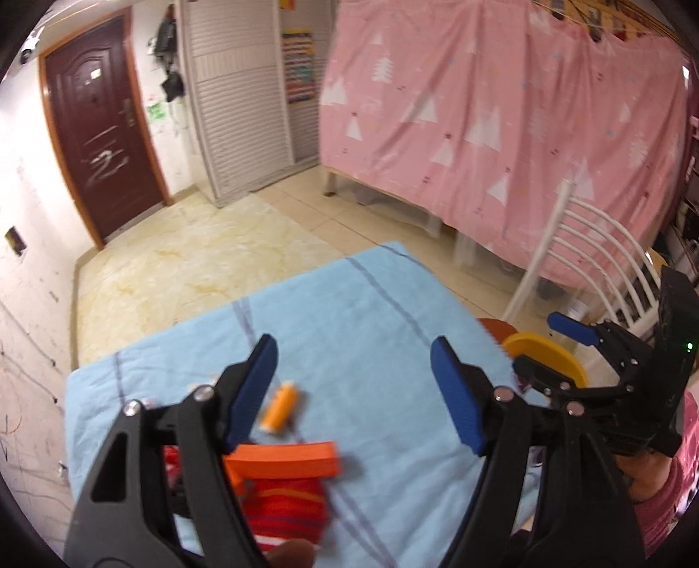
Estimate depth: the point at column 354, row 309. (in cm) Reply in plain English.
Looking through the camera, the point at column 354, row 309 is about 31.8 cm away.
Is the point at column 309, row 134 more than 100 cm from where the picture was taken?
yes
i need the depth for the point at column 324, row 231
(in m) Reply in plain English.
The distance from the camera to the point at column 324, row 231 is 1.685 m.
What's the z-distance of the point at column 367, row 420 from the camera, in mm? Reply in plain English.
From the lens, the point at column 367, row 420 is about 226 mm away.
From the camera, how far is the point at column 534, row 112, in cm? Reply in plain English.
In camera coordinates, the point at column 534, row 112 has a depth of 83.6 cm.
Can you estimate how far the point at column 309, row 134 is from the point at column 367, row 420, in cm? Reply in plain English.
A straight line from the point at column 367, row 420 to the point at column 309, row 134 would be 250.0 cm long.
